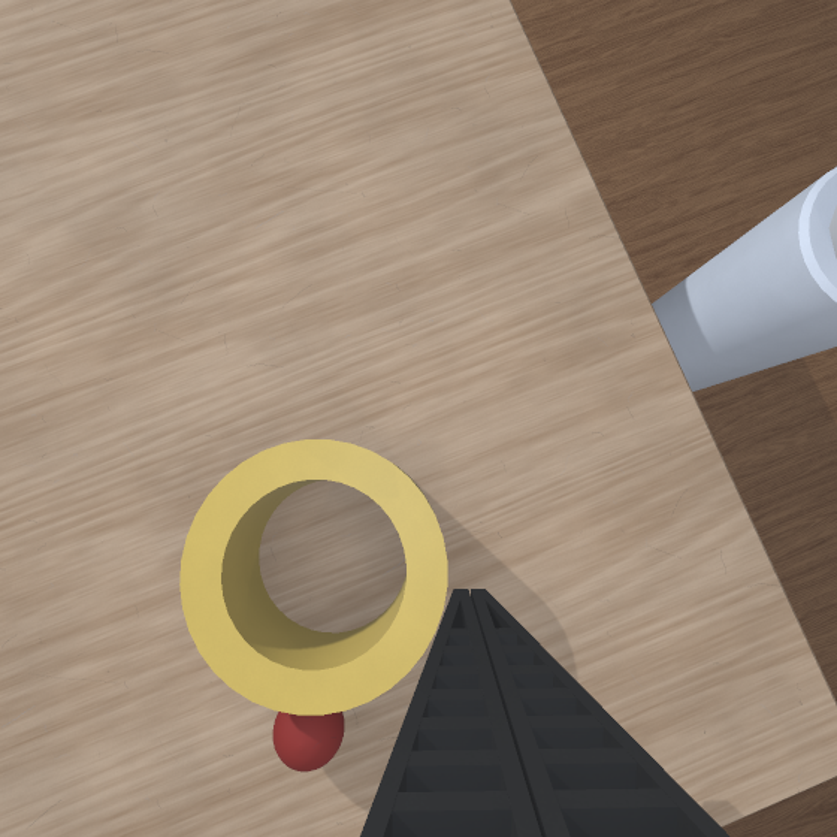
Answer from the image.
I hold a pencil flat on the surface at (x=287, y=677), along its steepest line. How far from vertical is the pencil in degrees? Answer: 90
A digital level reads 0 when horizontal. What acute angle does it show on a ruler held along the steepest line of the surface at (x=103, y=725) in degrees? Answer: 0
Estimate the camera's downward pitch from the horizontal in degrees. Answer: 83
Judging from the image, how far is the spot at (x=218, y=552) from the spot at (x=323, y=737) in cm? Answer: 9
